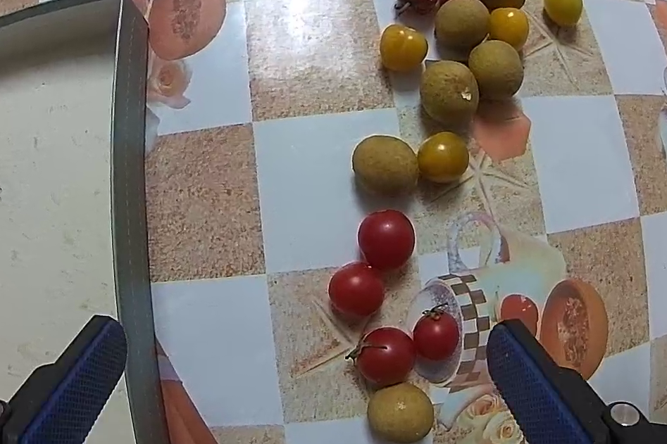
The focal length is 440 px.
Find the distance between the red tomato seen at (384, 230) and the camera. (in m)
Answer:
It's roughly 0.163m from the lens.
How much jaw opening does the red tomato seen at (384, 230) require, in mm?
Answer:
22mm wide.
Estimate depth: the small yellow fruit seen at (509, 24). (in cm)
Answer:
17.6cm, roughly.
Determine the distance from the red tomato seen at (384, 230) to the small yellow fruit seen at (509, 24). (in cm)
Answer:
Somewhere around 11.4cm.
